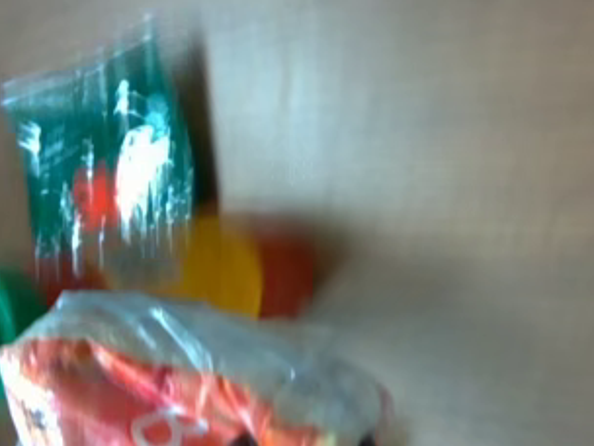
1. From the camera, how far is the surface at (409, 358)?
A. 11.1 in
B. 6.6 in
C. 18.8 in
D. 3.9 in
A.
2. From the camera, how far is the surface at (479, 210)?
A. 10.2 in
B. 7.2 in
A.
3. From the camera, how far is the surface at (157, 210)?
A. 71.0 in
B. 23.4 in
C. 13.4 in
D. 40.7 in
C.
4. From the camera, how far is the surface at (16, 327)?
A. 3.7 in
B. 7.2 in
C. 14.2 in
B.
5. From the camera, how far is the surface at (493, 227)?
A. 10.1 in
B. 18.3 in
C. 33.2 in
A.
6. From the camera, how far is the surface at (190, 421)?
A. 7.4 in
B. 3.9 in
B.
